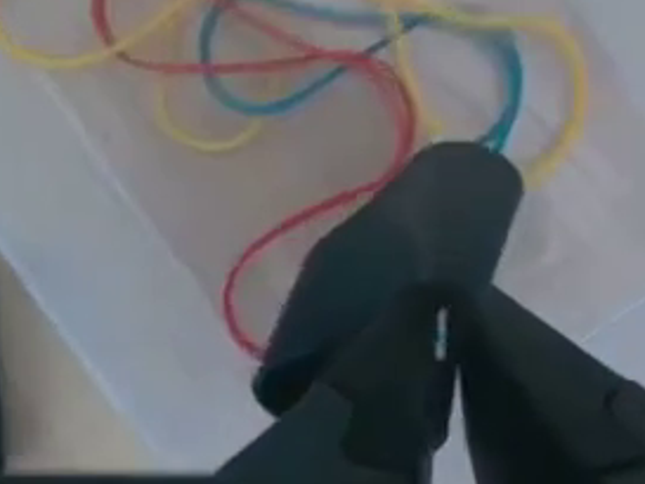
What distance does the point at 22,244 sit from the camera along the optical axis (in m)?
0.19

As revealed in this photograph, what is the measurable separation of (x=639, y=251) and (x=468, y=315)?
113 millimetres

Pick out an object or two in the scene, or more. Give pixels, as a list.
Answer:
- small black band (417, 225)

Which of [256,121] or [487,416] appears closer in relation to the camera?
[487,416]

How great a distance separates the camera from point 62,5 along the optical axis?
181mm

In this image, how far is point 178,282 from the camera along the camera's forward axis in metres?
0.19

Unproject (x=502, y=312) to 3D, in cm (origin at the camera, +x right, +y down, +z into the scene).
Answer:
(2.2, 0.9, 9.5)

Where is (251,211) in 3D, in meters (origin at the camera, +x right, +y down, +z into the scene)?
(-0.017, -0.008, 0.188)

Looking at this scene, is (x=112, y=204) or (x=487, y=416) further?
(x=112, y=204)

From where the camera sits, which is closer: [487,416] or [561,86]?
[487,416]

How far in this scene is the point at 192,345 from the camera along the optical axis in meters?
0.20

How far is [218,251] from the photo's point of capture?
0.624 feet

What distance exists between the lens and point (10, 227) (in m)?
0.19

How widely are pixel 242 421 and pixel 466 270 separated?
4.30 inches

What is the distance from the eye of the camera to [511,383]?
3.08 inches

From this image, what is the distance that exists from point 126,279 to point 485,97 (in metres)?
0.10

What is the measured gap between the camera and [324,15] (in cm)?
17.9

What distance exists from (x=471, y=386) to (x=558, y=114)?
0.11 meters
